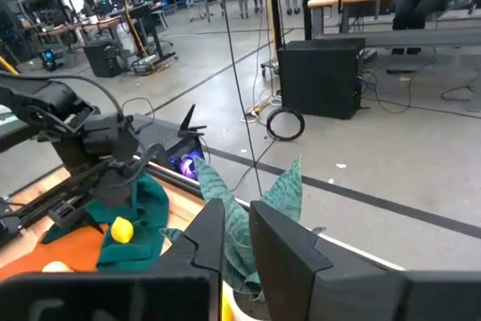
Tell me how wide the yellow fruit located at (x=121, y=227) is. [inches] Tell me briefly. It's about 1.8 inches across.
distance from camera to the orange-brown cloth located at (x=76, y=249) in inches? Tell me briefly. That's 23.2 inches.
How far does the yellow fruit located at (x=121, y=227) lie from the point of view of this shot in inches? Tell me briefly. 22.8 inches or so.
